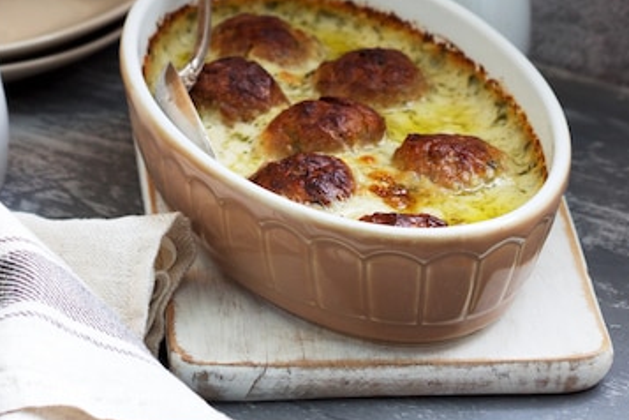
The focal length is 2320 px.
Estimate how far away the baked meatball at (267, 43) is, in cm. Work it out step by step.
Edges: (212, 31), (312, 47)
Real size ≈ 4.8 cm
Size in pixels = sqrt((312 - 212)^2 + (47 - 31)^2) = 101 px
Distance from the camera = focal length * real size / size in pixels = 2320 * 4.8 / 101 = 110.3 cm
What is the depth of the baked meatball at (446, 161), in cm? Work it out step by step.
Edges: (392, 158), (499, 164)
Real size ≈ 4.6 cm
Size in pixels = sqrt((499 - 392)^2 + (164 - 158)^2) = 107 px
Distance from the camera = focal length * real size / size in pixels = 2320 * 4.6 / 107 = 99.7 cm
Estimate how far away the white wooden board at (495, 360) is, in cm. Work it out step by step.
Edges: (165, 352), (594, 292)
Real size ≈ 18.1 cm
Size in pixels = sqrt((594 - 165)^2 + (352 - 292)^2) = 433 px
Distance from the camera = focal length * real size / size in pixels = 2320 * 18.1 / 433 = 97.0 cm
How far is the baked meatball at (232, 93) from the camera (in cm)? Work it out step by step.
Edges: (190, 92), (284, 93)
Real size ≈ 4.3 cm
Size in pixels = sqrt((284 - 190)^2 + (93 - 92)^2) = 94 px
Distance from the camera = focal length * real size / size in pixels = 2320 * 4.3 / 94 = 106.1 cm
